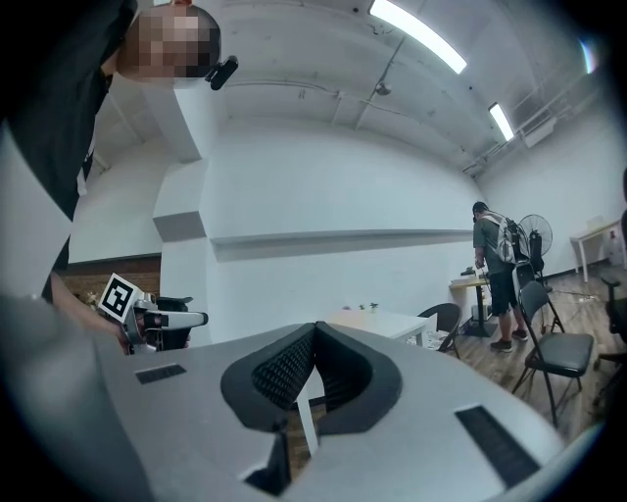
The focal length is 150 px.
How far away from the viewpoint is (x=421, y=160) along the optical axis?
1.965 m

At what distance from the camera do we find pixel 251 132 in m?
1.321

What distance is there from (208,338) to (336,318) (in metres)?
0.882

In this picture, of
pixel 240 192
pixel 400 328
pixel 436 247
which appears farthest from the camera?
pixel 436 247

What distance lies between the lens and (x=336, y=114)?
1.447m

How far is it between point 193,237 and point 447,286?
109.95 inches

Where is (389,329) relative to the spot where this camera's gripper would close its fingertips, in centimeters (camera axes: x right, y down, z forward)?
(41.0, 37.7, 58.9)

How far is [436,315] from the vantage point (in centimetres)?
115.9

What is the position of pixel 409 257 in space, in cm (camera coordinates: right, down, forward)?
(108.6, 8.2, 152.1)

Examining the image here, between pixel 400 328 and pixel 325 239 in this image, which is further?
pixel 325 239

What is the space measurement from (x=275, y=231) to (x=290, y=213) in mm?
198

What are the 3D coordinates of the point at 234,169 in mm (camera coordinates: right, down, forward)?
(-727, -738, 1158)

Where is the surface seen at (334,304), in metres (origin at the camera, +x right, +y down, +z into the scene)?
(0.168, 0.458, 1.203)

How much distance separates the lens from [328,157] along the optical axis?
1.434 metres

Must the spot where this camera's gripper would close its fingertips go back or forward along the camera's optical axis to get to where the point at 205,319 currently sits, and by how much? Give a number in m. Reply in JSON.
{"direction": "forward", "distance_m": 0.114}

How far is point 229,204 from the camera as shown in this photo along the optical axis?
1.067 meters

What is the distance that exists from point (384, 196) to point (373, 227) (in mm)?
448

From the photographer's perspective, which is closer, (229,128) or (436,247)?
(229,128)

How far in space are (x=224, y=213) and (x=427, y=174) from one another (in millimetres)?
2797

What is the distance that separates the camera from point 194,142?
0.775 m

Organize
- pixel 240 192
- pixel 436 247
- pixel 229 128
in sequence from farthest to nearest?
pixel 436 247 > pixel 229 128 > pixel 240 192

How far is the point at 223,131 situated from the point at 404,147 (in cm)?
259.5

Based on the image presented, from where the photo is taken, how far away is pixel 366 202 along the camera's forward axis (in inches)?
53.98

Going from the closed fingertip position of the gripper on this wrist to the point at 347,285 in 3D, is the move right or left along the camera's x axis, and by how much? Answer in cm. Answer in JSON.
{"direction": "right", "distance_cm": 29.5}

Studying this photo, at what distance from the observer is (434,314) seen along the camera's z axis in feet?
3.868

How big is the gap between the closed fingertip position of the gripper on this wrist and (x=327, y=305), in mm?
1164

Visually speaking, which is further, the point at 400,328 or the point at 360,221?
the point at 360,221
